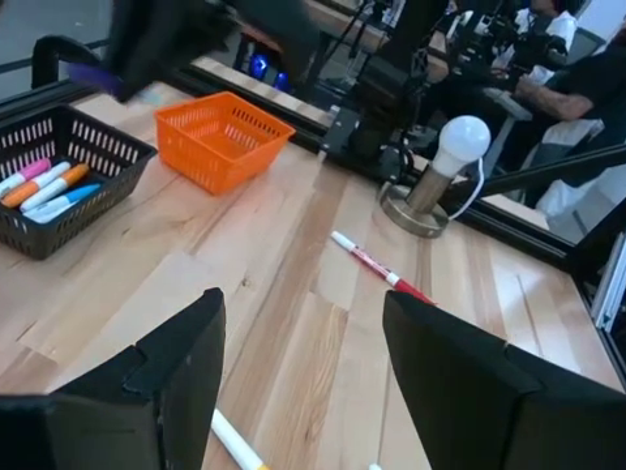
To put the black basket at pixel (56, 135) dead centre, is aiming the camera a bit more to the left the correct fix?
yes
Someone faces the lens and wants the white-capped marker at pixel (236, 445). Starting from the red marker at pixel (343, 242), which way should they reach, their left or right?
right
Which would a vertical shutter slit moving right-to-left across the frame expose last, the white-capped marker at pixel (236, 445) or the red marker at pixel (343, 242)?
the white-capped marker
